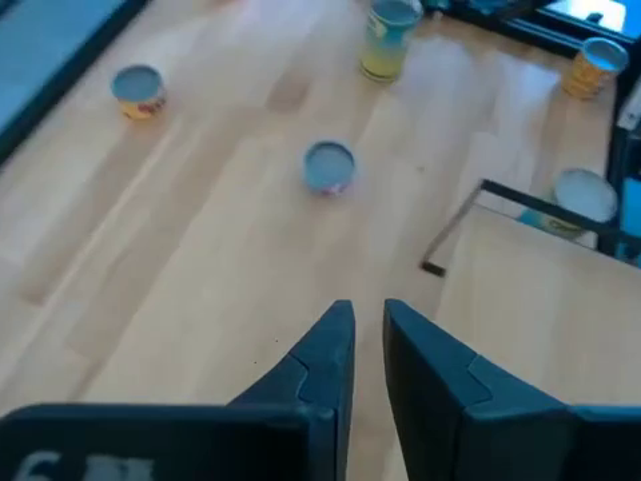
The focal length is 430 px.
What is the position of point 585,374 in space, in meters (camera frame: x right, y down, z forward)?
(0.204, 0.103, 0.327)

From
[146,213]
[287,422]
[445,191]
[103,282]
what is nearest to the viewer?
[287,422]

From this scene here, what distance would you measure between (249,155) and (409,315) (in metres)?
0.50

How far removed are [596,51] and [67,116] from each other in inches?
29.68

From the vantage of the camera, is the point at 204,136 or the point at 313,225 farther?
the point at 204,136

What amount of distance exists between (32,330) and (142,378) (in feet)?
0.42

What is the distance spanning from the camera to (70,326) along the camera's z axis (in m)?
0.45

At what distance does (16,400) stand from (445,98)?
64.1 cm

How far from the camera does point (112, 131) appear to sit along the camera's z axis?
559mm

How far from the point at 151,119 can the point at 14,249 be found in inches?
8.91

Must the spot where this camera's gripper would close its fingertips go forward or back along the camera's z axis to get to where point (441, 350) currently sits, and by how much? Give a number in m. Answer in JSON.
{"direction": "back", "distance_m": 0.033}

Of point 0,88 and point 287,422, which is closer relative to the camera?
point 287,422

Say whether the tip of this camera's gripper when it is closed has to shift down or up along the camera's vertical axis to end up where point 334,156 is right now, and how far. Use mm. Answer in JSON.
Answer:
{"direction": "up", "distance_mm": 124}

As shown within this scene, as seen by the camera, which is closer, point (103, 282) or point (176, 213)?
point (103, 282)

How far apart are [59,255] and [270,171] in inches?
10.32

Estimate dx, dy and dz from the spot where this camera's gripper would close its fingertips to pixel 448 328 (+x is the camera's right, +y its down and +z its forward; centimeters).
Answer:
(8.8, 4.8, 22.4)

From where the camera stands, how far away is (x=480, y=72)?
663 mm

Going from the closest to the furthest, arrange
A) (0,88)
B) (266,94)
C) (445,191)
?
(445,191)
(266,94)
(0,88)

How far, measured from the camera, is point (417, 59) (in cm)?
66.3

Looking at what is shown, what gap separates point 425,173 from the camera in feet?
1.89

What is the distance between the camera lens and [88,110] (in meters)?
0.57

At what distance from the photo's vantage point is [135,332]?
458mm

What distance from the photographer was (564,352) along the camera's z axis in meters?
0.33

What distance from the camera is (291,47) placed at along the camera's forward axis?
64.7 centimetres

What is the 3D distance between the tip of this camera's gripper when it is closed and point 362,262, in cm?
40.5

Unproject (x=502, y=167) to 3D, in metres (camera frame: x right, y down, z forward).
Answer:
(0.250, -0.100, 0.589)

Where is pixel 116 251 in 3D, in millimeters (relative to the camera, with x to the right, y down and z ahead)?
(-232, 13, 493)
